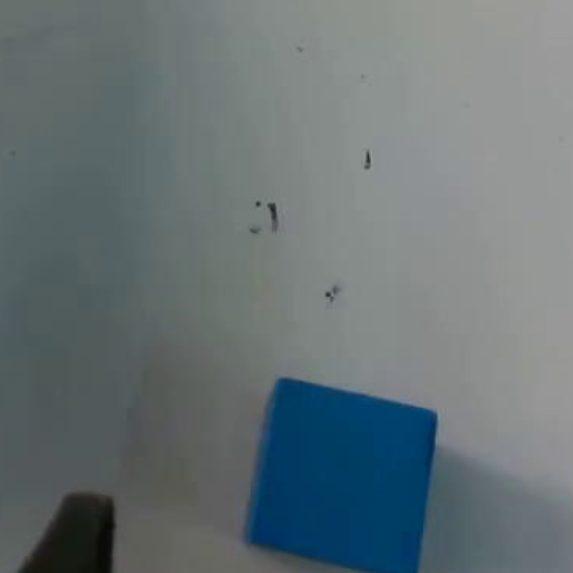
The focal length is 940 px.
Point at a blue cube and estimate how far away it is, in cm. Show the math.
Position in the image: (345, 457)
Edge pixels: (256, 460), (427, 495)
Size in the image = √((427 - 256)² + (495 - 460)²) = 175 px
Real size ≈ 5.0 cm
Depth = focal length · real size / size in the image = 940 · 5.0 / 175 = 26.9 cm
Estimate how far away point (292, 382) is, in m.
0.287
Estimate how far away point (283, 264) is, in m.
0.347
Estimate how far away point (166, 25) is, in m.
0.377
